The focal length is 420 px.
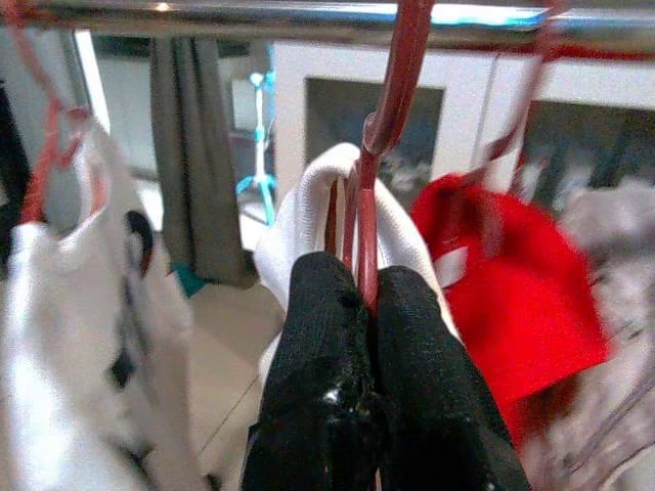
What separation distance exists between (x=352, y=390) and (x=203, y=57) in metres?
1.162

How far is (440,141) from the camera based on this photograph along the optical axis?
0.668 m

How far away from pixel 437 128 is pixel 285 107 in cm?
27.5

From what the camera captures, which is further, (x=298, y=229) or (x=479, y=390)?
(x=298, y=229)

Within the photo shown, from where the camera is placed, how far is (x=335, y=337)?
0.215 ft

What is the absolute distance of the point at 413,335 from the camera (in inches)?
2.70

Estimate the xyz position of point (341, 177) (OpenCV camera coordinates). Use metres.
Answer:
(0.005, -0.022, 0.141)

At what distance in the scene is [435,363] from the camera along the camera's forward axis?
6.3 cm

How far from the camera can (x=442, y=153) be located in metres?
0.677

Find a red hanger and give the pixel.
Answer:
(388, 114)

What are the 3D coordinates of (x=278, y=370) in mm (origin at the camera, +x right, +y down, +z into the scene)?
(-8, 20, 65)

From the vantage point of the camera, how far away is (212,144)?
1165mm

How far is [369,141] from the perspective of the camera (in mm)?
83

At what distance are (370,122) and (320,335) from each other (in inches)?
1.70

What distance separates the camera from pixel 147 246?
1.421 ft

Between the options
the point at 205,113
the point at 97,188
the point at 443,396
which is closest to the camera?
the point at 443,396

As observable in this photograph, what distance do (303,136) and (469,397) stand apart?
751mm

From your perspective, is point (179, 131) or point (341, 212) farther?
point (179, 131)

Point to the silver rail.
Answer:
(308, 18)
